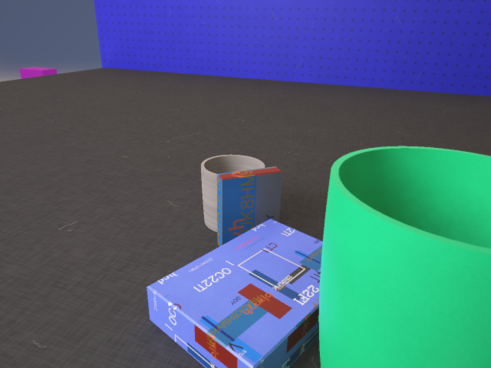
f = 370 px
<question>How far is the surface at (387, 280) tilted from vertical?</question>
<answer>1°</answer>
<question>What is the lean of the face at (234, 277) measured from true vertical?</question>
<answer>90°</answer>
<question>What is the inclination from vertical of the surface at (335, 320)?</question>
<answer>3°</answer>
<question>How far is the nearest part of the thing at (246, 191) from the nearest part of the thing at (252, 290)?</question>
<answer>0.4 cm</answer>
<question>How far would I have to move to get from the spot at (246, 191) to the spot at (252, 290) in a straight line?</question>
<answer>7.3 cm</answer>
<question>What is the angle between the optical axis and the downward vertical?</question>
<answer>67°</answer>
